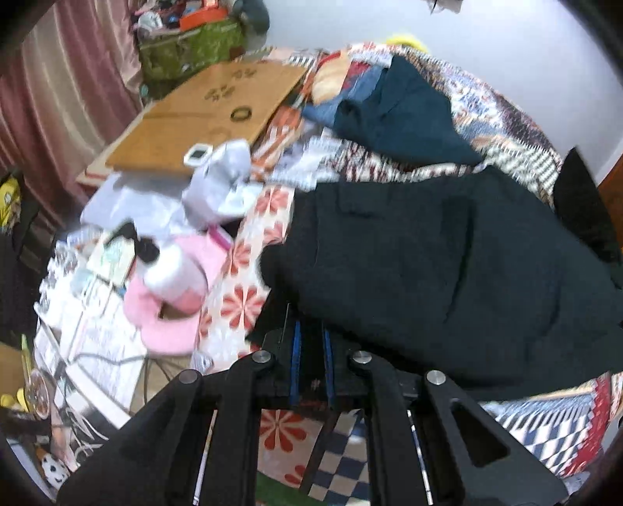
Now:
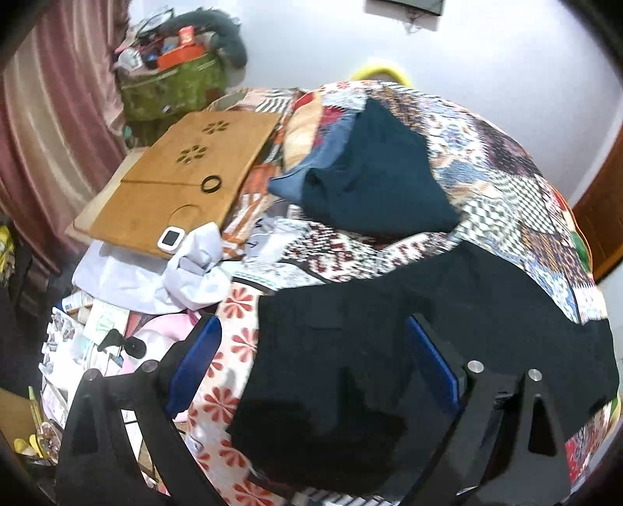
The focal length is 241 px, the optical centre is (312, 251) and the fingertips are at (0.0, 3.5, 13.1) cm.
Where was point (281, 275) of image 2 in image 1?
[317, 178]
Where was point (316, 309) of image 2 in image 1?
[359, 199]
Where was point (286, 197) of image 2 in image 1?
[319, 122]
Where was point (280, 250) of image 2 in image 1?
[314, 163]
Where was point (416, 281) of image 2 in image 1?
[451, 187]
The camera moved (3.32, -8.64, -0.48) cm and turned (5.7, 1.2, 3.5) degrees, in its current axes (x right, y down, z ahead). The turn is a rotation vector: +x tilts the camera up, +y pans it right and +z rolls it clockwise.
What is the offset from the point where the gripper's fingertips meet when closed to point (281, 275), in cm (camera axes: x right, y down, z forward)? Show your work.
Same point in image 1: (317, 178)
Lens distortion: small
With the camera's turn undone = (317, 178) rotated by (-5.7, -1.2, -3.5) degrees = (308, 203)
Parallax in y = 203 - 275 = -72 px
Pixels from centre = 203 - 251 = -48 px
Depth = (focal length * move down - pixels from centre * move ahead) / parallax = (241 * (-8.64) - (-48) * (-0.48)) / (-72) = (-2082.24 - 23.04) / (-72) = -2105.28 / (-72) = 29.2 cm
Right of the camera ≈ -3.9 cm
Down from the camera ≈ 3.0 cm
From the fingertips = (right, down, depth) - fingertips = (-3.9, 3.0, 29.2) - (0.0, 3.5, 13.1) = (-3.9, -0.5, 16.1) cm
Between the fingers? no
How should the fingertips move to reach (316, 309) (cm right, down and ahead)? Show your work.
Same point in image 1: (359, 199)
Lens distortion: small
With the camera's turn undone = (359, 199) rotated by (-5.7, -1.2, -3.5) degrees = (351, 221)
Parallax in y = 221 - 309 = -88 px
Pixels from centre = 221 - 251 = -30 px
Depth = (focal length * move down - pixels from centre * move ahead) / parallax = (241 * (-8.64) - (-30) * (-0.48)) / (-88) = (-2082.24 - 14.4) / (-88) = -2096.64 / (-88) = 23.8 cm
Right of the camera ≈ 0.4 cm
Down from the camera ≈ 5.9 cm
From the fingertips = (right, down, depth) - fingertips = (0.4, 5.9, 23.8) - (0.0, 3.5, 13.1) = (0.4, 2.4, 10.7) cm
Between the fingers? no
